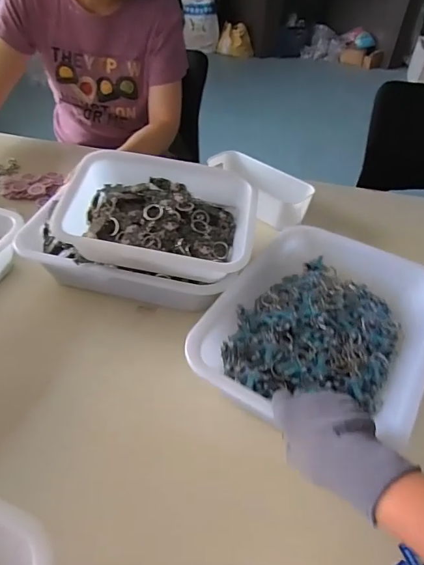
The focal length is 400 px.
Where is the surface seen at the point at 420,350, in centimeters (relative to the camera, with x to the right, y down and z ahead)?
(24.2, 8.0, 47.0)

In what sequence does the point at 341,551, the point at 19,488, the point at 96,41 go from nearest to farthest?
1. the point at 341,551
2. the point at 19,488
3. the point at 96,41

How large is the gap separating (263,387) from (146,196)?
304 mm

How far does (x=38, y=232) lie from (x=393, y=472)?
0.56 meters

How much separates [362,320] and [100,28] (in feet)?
2.83

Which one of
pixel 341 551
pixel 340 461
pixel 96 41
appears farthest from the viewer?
pixel 96 41

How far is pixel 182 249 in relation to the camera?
1.767ft

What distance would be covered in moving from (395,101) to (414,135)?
11.8 cm

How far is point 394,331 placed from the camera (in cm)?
57.1

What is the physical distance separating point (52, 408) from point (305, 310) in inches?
13.79

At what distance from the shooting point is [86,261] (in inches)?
21.58

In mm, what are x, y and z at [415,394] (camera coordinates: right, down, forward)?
(214, 118, 423)

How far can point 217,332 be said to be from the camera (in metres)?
0.50

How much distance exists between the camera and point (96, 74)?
0.99 m

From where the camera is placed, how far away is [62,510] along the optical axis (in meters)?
0.44

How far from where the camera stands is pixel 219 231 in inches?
22.58

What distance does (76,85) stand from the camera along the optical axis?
1.01 meters

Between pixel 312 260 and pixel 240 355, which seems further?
pixel 312 260

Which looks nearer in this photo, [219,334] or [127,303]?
[219,334]

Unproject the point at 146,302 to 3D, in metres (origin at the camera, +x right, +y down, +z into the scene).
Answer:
(-0.102, 0.031, 0.617)

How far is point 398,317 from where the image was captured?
23.19 inches

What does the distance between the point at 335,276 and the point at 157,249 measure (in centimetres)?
29.1

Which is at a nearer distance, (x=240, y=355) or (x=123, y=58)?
(x=240, y=355)
